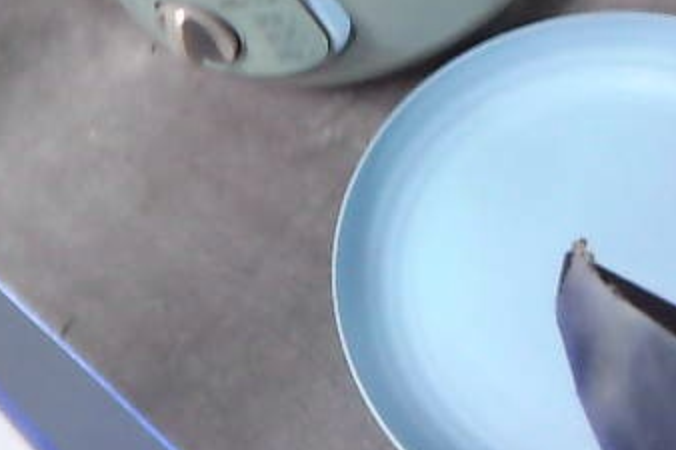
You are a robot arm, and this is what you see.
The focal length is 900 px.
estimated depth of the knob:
15 inches.
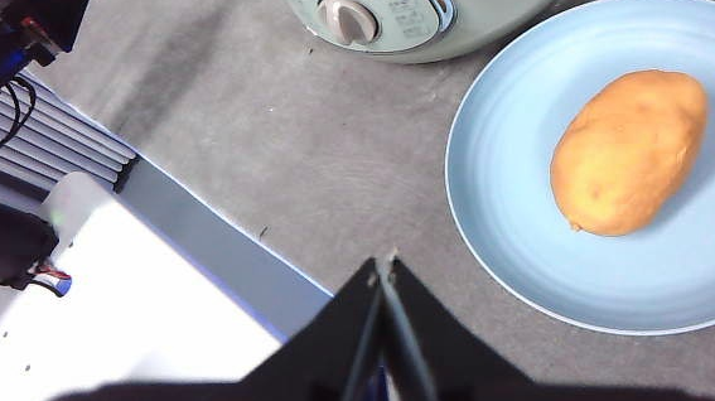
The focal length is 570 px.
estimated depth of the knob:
14 inches.
